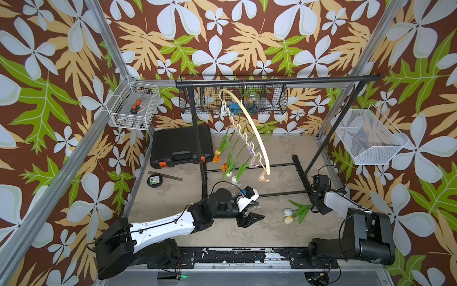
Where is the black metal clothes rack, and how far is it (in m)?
(191, 84), 0.502 m
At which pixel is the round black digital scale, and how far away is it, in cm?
(154, 181), 97.9 cm
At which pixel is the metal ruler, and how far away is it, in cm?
(169, 177), 101.8 cm
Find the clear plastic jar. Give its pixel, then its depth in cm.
(253, 105), 97.9 cm
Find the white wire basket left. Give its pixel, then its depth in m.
(132, 106), 0.814 m
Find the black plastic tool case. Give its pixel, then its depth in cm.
(173, 148), 107.3 cm
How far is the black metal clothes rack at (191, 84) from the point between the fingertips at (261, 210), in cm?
51.7
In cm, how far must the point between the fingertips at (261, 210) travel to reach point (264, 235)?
22.4
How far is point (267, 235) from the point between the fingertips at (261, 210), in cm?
22.5
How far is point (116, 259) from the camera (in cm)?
40.3
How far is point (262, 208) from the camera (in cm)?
90.2
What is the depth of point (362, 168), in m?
0.876
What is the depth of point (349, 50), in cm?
83.9
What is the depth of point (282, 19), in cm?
74.1
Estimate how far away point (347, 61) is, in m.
0.882
